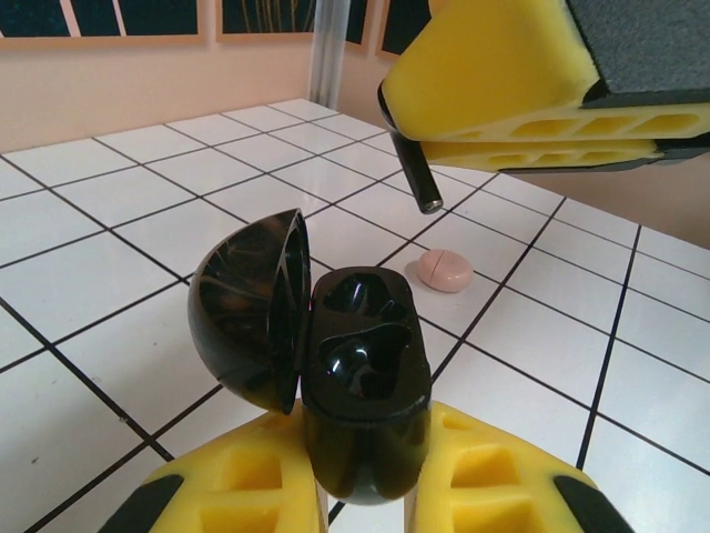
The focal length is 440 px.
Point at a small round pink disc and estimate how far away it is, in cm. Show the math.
Position in the image: (447, 269)
Edges: (417, 271), (472, 271)
Size in pixels = 472 - 417 = 55 px
Actual size: about 4.7 cm
Distance from the camera = focal length * actual size / size in pixels = 440 * 4.7 / 55 = 37.6 cm
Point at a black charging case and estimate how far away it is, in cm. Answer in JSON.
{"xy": [366, 366], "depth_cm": 7.2}
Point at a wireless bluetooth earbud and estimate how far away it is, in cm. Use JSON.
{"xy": [418, 183], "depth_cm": 9.7}
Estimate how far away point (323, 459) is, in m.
0.065
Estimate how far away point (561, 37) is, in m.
0.070
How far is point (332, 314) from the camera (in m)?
0.077
